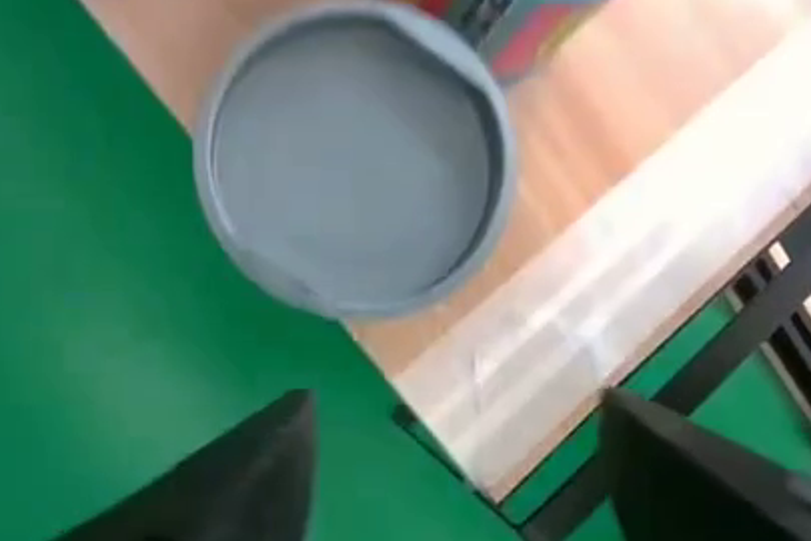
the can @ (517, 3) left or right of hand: right
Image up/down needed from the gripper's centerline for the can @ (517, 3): up
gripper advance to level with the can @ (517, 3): 0.07 m
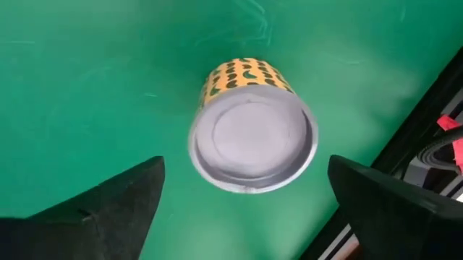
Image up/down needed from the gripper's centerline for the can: up
